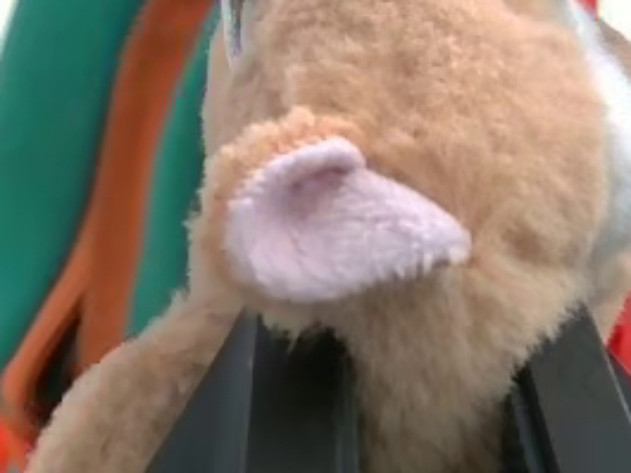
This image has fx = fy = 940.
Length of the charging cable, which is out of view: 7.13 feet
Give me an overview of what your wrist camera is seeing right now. A fuzzy stuffed toy fills most of the view, very close to the camera, with an ear lined in pale pink facing you. Dark, hard-edged parts that look like gripper fingers are at the bottom. The background is blurry, with green and orange shapes on the left and bits of red on the right.
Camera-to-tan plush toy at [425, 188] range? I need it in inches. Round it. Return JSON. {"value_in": 3}
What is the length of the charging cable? 7.13 feet
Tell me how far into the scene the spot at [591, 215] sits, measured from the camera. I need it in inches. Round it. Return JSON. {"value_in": 3}
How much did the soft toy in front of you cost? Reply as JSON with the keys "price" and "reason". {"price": null, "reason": "I can't tell what the toy cost from the photo."}
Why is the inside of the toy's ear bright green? It isn't green; it's pale pink.
